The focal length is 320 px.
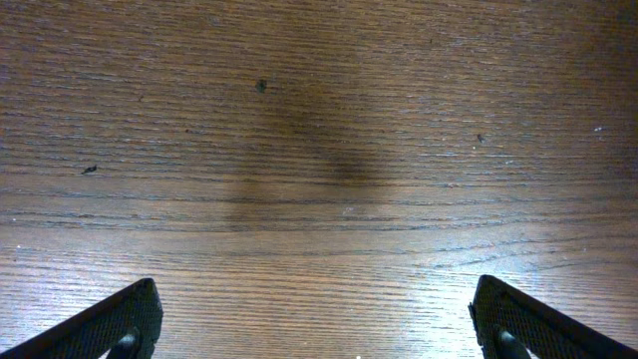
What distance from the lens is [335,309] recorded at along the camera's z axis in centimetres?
13.2

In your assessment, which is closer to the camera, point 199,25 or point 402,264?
point 199,25

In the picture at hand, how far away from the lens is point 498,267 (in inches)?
5.22

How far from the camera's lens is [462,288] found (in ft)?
0.439

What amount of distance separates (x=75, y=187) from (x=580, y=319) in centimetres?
21.2

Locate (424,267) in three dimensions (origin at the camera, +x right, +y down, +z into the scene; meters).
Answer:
(0.042, 0.035, 0.130)

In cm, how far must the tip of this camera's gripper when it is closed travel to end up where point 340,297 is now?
4.0

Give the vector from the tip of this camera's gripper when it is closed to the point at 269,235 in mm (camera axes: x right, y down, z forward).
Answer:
(-18, -12, 28)

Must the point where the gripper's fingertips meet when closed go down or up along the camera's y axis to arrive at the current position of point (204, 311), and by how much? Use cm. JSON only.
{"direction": "down", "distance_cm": 1.9}

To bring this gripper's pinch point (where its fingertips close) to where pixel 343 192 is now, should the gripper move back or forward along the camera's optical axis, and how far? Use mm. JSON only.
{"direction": "forward", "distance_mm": 26}

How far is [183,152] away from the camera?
115 mm

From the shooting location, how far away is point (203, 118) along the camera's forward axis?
0.370 ft

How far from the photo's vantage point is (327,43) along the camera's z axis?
110 mm

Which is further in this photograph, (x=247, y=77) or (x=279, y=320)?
(x=279, y=320)

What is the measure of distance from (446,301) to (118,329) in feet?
0.385

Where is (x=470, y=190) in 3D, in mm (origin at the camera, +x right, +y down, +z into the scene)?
(58, 4, 125)

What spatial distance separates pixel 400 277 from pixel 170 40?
12.1 cm

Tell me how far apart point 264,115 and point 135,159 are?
49 millimetres

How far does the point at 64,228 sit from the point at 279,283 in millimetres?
82

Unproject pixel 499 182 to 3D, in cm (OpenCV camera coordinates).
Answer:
(7.0, 0.1, 12.5)

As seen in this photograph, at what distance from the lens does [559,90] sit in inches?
4.66

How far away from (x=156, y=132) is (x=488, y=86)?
0.120 metres

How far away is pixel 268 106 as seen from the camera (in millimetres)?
113

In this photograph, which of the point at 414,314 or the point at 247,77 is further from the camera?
the point at 414,314

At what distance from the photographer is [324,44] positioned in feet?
0.361
